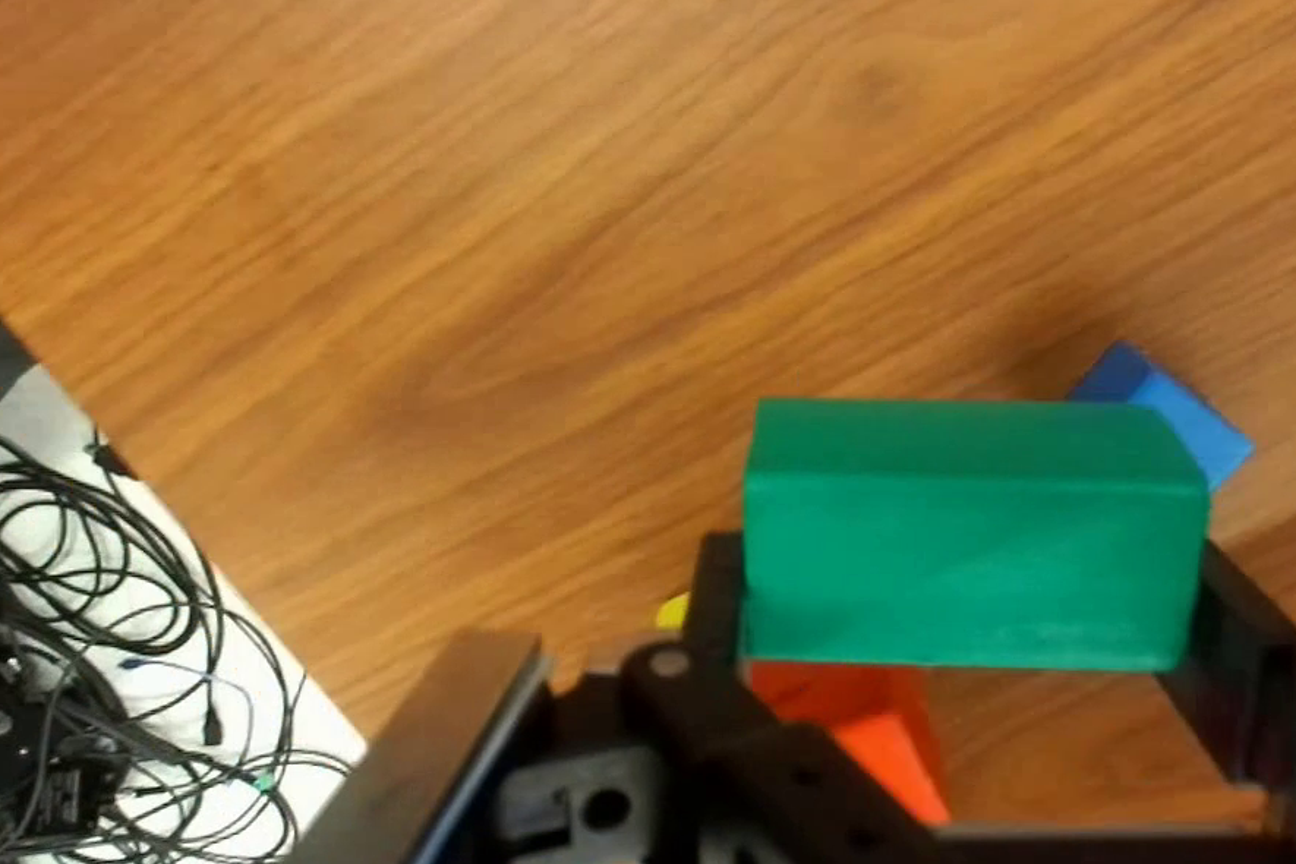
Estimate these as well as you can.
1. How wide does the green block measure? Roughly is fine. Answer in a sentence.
The breadth of the green block is about 4cm.
